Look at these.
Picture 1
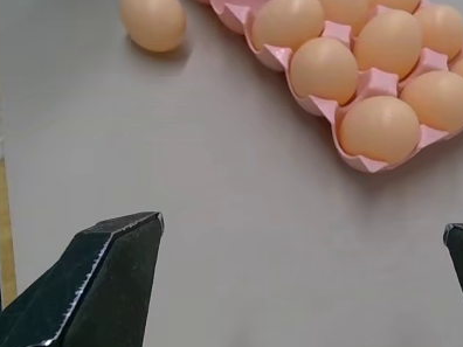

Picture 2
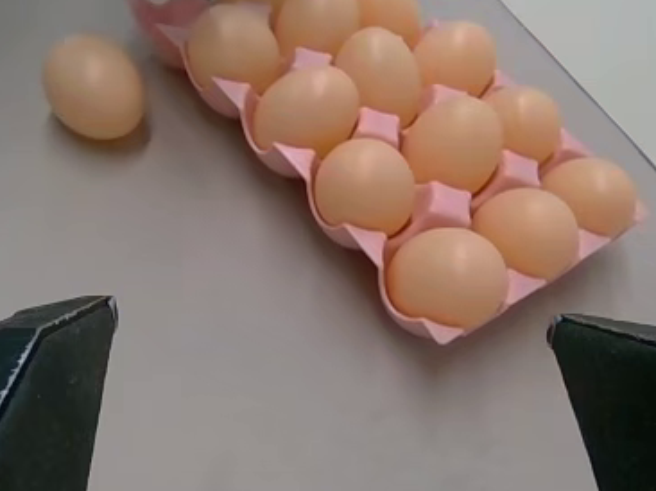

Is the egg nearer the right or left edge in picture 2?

left

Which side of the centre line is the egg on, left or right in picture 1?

right

